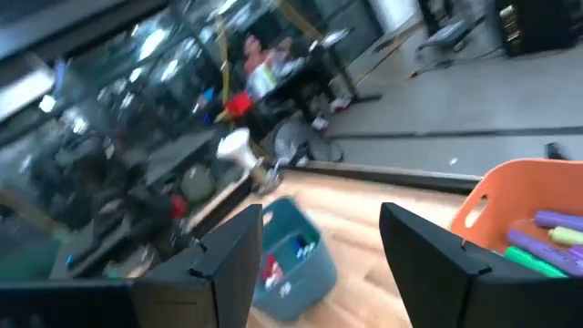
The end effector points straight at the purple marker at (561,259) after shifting 9.5 in to the right and 5.0 in down.
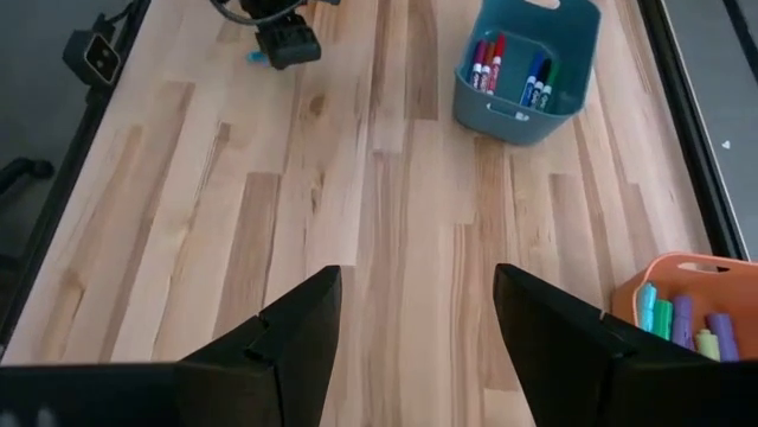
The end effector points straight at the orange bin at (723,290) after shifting 12.8 in to the right and 5.9 in down.
